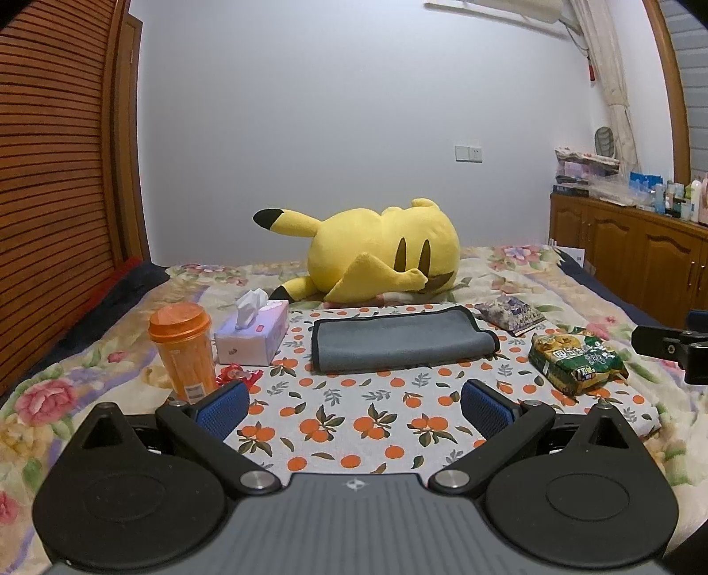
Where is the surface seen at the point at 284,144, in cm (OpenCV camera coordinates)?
(-41.2, -91.0, 166.7)

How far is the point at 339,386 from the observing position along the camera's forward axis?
463mm

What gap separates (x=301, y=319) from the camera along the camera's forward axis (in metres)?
0.695

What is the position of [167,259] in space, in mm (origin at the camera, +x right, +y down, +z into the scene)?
(-1229, -304, 1860)

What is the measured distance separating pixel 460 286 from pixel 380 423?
0.612m

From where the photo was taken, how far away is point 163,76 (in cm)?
140.6

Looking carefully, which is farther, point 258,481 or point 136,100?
point 136,100

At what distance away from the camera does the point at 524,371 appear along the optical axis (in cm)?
46.7

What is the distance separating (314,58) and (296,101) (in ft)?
0.971

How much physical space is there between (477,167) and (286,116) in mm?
1150

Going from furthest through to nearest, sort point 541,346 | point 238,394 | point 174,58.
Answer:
point 174,58
point 541,346
point 238,394

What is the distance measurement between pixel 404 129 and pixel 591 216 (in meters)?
1.174

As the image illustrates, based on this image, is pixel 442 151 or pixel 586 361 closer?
pixel 586 361

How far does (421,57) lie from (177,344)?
1987 mm

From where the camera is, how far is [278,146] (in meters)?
1.670

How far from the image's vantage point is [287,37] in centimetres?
141.0

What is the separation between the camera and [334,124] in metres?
1.642

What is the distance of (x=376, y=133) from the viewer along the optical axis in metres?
1.676

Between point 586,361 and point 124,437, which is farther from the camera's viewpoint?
point 586,361

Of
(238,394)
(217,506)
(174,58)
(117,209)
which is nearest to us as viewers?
(217,506)

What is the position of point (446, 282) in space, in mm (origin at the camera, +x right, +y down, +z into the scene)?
(229, -61, 827)

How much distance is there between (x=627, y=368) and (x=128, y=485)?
0.678m

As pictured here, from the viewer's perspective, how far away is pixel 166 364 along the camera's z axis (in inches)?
14.11
